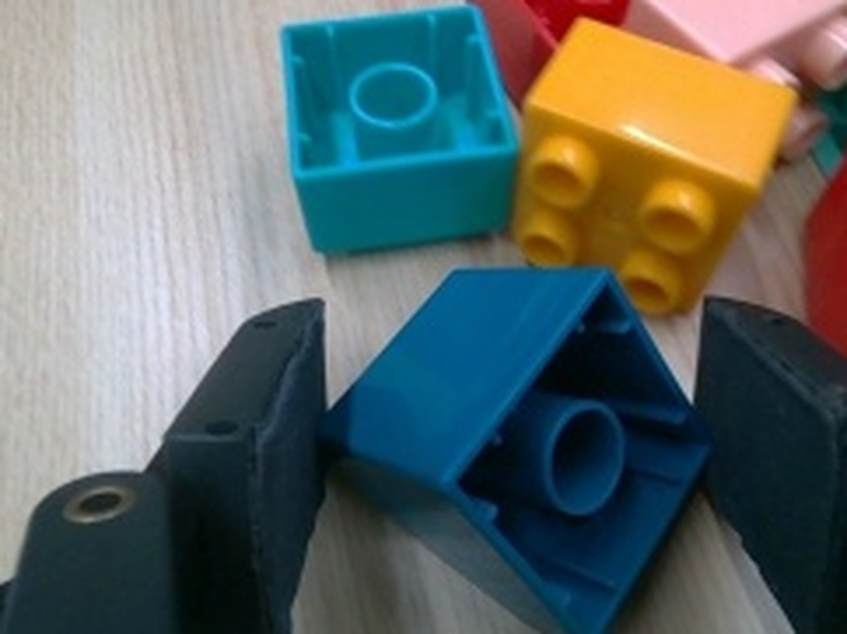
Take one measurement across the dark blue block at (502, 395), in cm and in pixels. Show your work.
Real size ≈ 3.9 cm
Endpoints: (410, 319), (666, 531)
Apparent size = sqrt((666 - 410)^2 + (531 - 319)^2) = 332 px
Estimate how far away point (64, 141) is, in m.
0.138
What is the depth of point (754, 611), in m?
0.097
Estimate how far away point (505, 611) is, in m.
0.097
